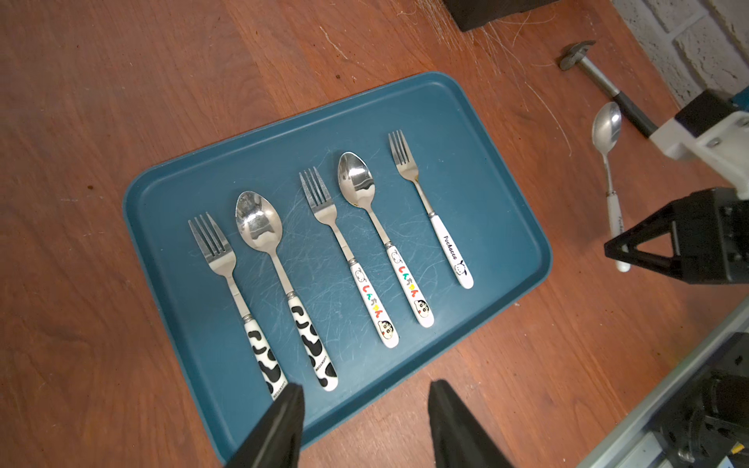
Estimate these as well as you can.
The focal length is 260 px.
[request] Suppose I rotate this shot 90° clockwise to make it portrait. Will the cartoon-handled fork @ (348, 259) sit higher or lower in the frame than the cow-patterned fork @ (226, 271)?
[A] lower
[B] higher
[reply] [A] lower
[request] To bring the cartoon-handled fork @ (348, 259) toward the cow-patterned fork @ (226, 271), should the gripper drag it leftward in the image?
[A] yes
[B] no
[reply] [A] yes
